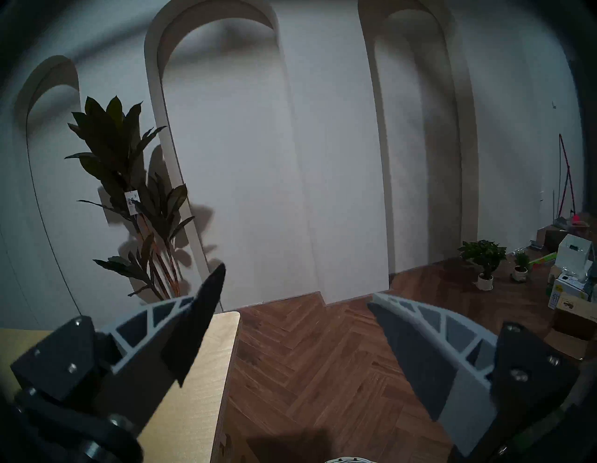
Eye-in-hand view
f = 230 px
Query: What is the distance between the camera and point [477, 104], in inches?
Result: Measured from the camera, point [477, 104] is 53.9 in away.
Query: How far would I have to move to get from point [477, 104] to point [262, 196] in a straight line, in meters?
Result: The direct distance between point [477, 104] and point [262, 196] works out to 1.692 m.
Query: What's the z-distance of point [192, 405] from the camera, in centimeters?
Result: Point [192, 405] appears at a camera distance of 25.4 cm.
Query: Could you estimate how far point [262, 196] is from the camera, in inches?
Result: Point [262, 196] is at a depth of 62.2 in.
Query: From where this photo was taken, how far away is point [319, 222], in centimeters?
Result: The estimated depth of point [319, 222] from the camera is 146.9 cm.
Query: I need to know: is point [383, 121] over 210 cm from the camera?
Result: No.
